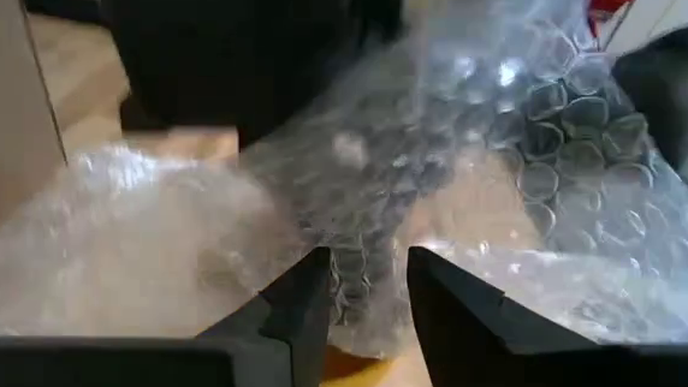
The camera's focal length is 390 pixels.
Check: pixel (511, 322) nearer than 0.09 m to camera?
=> Yes.
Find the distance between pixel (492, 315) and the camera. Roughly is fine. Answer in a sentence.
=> The range from the camera to pixel (492, 315) is 7 cm.
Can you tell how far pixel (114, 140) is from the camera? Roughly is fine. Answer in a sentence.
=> The camera is separated from pixel (114, 140) by 33 cm.
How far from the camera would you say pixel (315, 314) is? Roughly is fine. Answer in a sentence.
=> The camera is separated from pixel (315, 314) by 7 cm.
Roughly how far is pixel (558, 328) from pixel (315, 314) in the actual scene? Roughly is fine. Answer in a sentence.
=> The estimated distance from pixel (315, 314) to pixel (558, 328) is 4 cm.
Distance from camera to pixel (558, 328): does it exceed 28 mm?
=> Yes.
